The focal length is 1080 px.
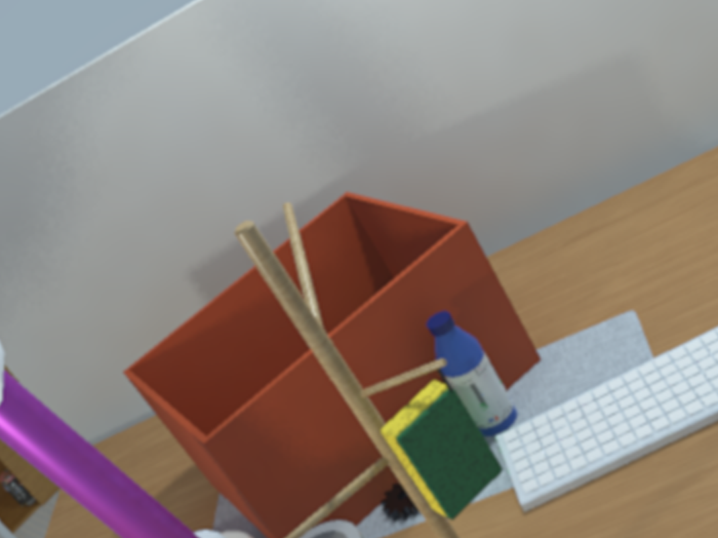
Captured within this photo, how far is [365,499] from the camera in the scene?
1.271 meters

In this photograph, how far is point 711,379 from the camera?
1.156m

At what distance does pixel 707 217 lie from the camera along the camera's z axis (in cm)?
144.1

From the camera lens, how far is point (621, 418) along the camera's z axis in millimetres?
1174

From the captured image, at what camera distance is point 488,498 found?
1199 mm

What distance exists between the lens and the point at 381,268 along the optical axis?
156.8 centimetres

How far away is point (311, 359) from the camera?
1.201 m

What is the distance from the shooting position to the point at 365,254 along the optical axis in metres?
1.551

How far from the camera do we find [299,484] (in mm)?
1222
